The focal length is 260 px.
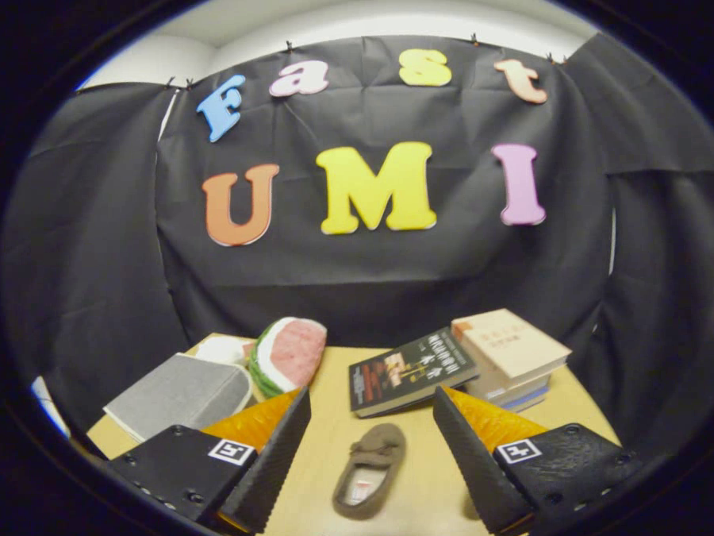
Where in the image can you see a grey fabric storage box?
(179, 395)

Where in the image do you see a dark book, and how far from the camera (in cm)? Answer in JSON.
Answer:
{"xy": [409, 371], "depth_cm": 49.5}

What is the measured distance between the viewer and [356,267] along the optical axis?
2.620ft

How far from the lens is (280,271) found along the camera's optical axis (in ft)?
2.744

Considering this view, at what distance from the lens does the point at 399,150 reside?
70.1 cm

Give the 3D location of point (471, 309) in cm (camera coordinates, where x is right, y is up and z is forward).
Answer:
(37.9, -15.7, 78.0)

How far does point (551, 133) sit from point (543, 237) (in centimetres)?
46.5

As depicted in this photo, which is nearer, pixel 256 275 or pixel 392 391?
pixel 392 391

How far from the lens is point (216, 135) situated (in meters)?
0.770

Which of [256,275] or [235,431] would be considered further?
[256,275]

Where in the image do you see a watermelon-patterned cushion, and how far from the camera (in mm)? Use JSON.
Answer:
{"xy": [286, 354], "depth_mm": 536}

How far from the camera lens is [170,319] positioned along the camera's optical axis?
90.5cm

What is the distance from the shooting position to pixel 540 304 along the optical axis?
738 mm

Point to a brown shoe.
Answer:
(367, 472)

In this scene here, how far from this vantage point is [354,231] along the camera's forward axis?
777 mm

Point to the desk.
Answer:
[421, 494]

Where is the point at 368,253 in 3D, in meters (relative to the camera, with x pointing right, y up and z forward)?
(0.035, 0.050, 0.785)

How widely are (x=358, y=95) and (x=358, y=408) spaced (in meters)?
1.016

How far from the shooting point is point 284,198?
78.6 centimetres

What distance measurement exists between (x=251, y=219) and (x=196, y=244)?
0.297m

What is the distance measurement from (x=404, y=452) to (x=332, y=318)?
567mm

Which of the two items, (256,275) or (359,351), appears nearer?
(359,351)
